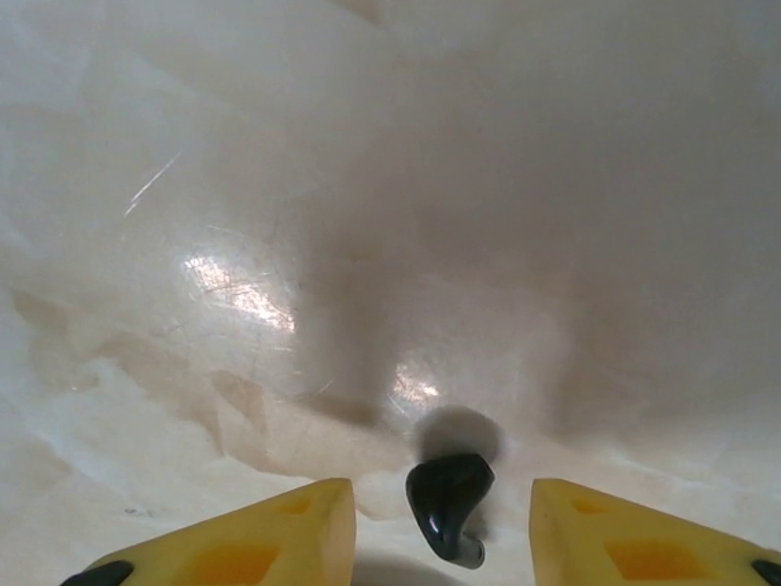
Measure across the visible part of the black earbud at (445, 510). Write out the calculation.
Actual size ≈ 2.0 cm
Edge pixels: (440, 558), (453, 454)
Size in the image = √((453 − 440)² + (558 − 454)²) = 105 px
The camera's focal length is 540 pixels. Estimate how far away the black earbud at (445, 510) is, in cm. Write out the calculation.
Distance from the camera = focal length × actual size / size in the image = 540 × 2.0 / 105 = 10.3 cm
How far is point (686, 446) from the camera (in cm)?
10.3
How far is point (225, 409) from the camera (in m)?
0.103
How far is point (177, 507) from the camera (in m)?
0.116
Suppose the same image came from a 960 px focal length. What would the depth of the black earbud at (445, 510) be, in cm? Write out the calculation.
Distance from the camera = focal length × actual size / size in the image = 960 × 2.0 / 105 = 18.3 cm
